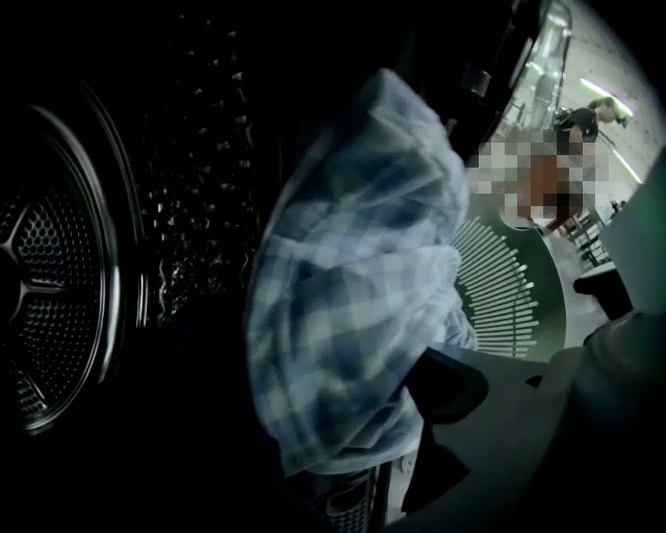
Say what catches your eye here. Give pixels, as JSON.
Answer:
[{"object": "cloth", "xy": [355, 293]}, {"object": "dark perforated drum", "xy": [51, 302]}]

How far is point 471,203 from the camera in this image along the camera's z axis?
211 millimetres

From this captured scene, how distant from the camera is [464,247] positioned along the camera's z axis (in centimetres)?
30.5
